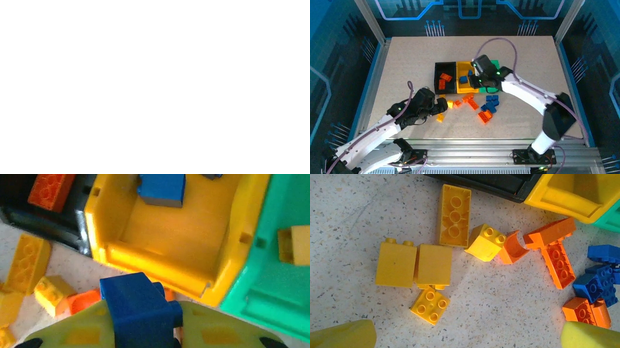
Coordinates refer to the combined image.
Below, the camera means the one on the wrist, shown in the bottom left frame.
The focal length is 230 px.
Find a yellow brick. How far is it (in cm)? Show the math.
Position in the image: (309, 245)
Edges: (305, 225), (305, 264)
Size in pixels = 264 - 225 = 39 px
Real size ≈ 3.2 cm
Depth = focal length × real size / size in pixels = 230 × 3.2 / 39 = 18.9 cm
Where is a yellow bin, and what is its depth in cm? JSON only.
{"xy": [150, 261], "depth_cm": 19.5}
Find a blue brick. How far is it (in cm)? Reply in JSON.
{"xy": [133, 302], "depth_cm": 7.5}
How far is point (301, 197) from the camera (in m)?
0.215
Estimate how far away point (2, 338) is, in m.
0.256
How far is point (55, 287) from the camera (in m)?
0.232
